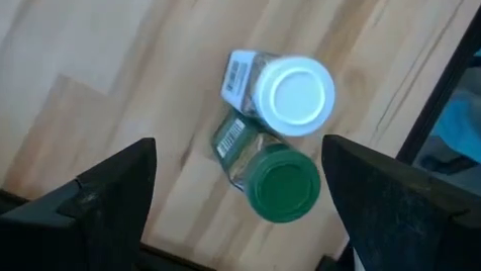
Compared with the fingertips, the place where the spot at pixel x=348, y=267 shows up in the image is lower.
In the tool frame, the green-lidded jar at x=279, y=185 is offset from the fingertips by 0.03 m right, 0.06 m down and 0.06 m forward.
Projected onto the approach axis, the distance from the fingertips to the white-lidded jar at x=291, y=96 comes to 0.08 m.
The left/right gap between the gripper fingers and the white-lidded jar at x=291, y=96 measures 0.04 m right.
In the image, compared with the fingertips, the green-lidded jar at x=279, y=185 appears lower.
